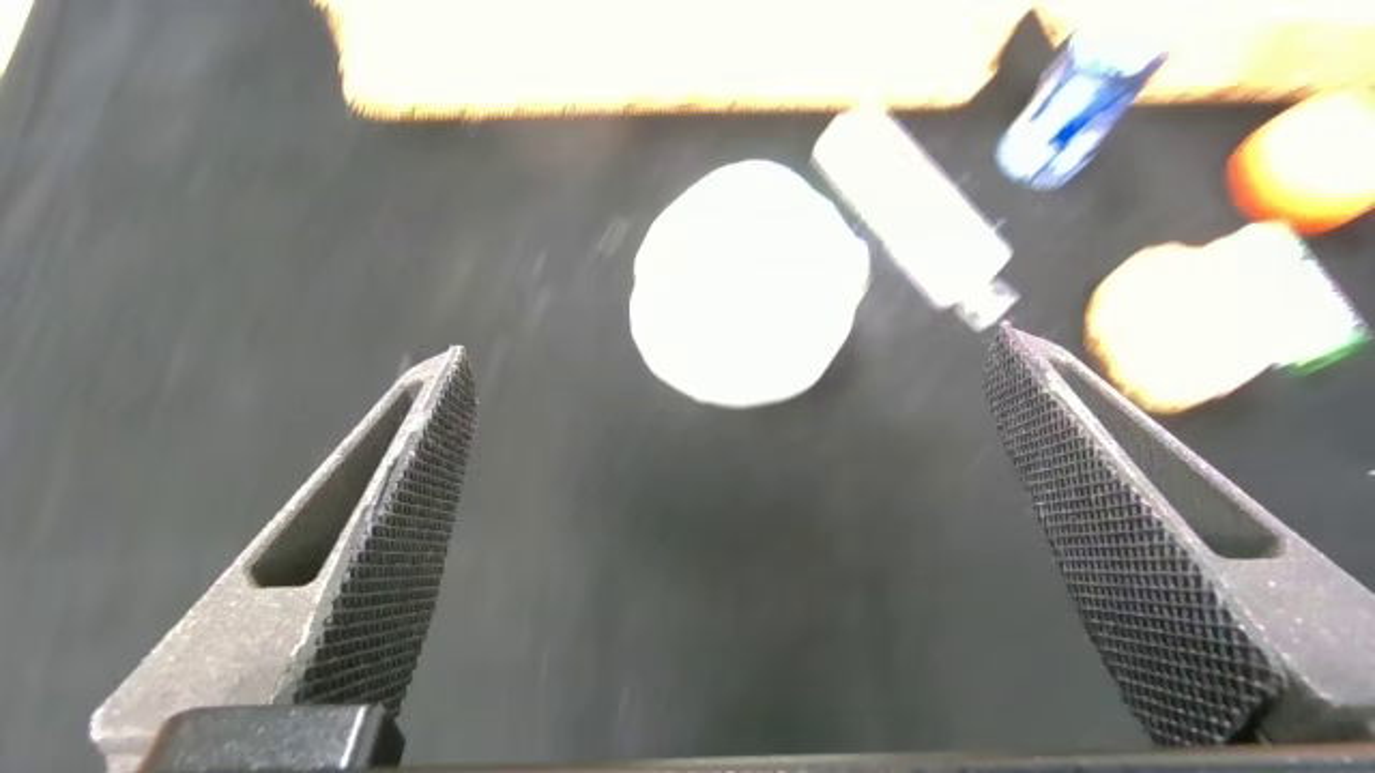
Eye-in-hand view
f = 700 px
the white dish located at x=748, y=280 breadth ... 11.0 cm
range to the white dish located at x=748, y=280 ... 33.7 cm
